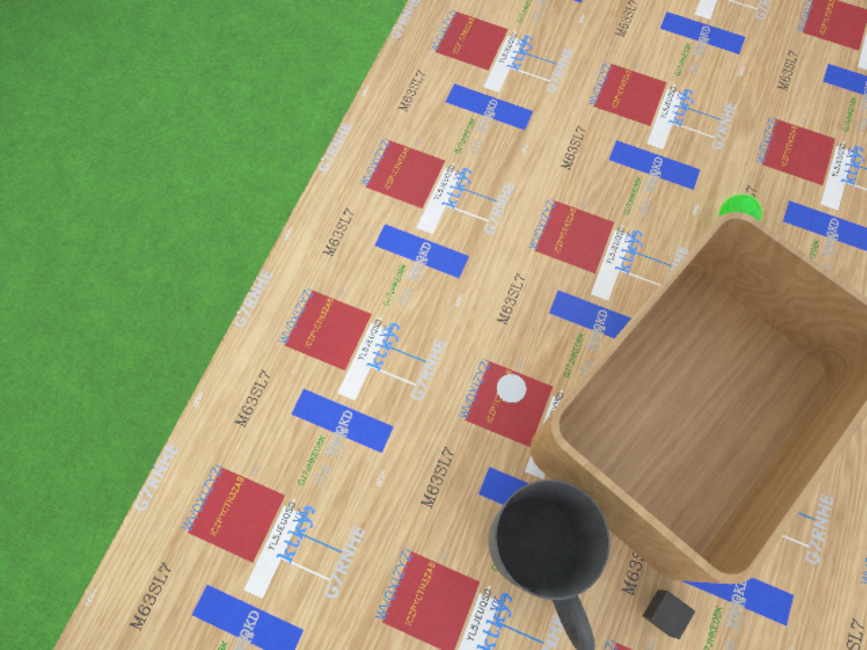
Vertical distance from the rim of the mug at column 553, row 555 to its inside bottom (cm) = 9.3
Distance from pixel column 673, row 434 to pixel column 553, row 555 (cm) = 14.0
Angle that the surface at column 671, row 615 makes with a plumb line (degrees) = 90
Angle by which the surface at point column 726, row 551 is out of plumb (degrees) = 0
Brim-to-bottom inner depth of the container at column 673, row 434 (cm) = 9.9
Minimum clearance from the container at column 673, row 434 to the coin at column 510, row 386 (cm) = 2.7
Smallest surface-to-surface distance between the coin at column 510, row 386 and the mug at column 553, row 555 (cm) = 7.7
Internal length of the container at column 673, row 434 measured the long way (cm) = 22.1
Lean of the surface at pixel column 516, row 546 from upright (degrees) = 90
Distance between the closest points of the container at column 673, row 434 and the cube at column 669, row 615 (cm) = 1.1
